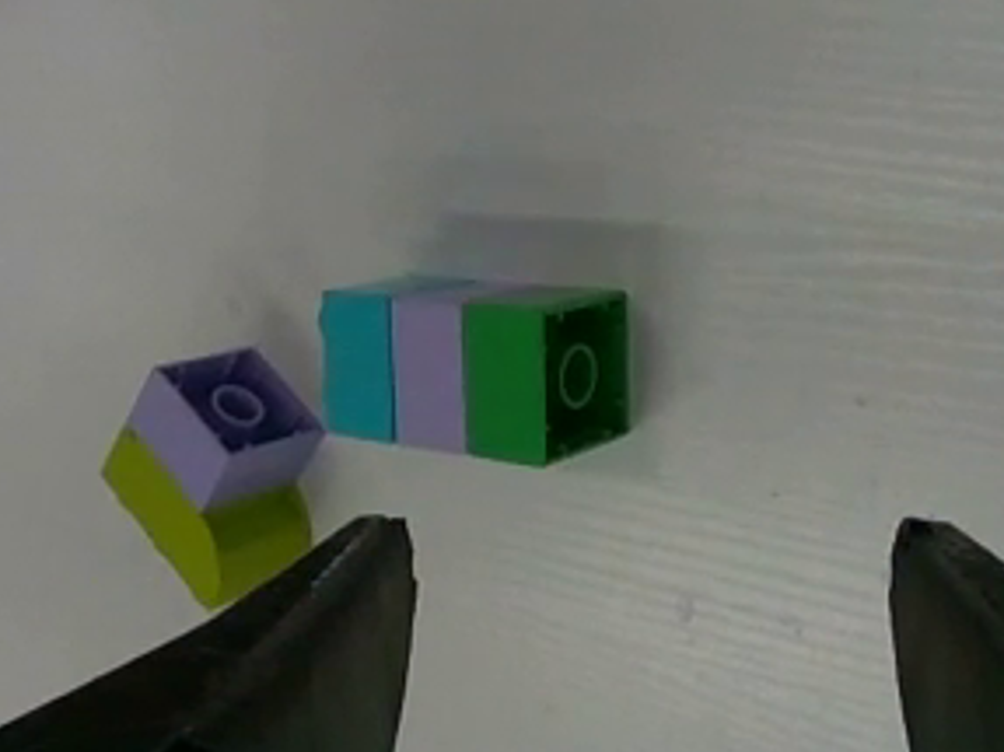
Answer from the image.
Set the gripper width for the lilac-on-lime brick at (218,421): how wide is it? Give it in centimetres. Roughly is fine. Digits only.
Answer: 4
